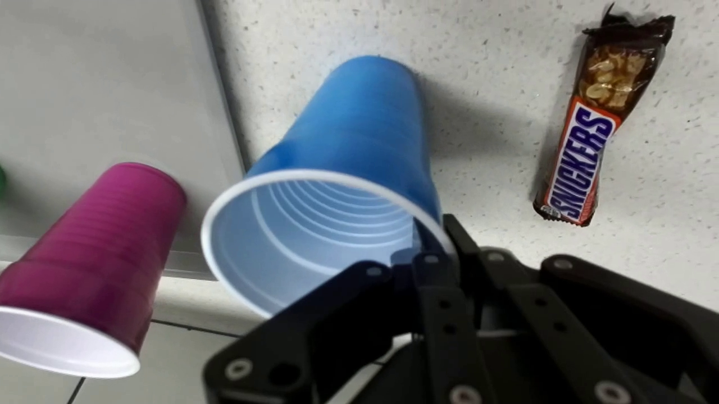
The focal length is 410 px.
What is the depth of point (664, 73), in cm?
20.4
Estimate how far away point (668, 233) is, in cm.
28.9
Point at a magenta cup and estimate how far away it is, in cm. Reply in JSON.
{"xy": [78, 287], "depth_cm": 20.9}
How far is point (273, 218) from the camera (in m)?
0.19
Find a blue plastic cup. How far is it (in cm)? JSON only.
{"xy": [318, 214], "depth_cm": 21.0}
